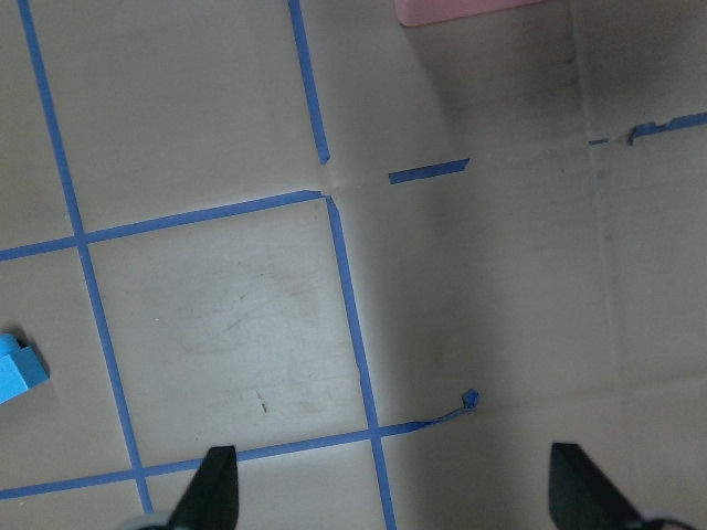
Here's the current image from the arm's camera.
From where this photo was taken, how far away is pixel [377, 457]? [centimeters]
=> 50.2
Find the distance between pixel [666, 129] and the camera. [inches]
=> 18.0
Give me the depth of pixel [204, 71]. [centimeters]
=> 45.9
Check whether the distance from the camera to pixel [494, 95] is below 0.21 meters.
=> no
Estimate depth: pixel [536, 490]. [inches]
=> 19.8
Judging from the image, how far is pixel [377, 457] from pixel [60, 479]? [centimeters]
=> 31.9
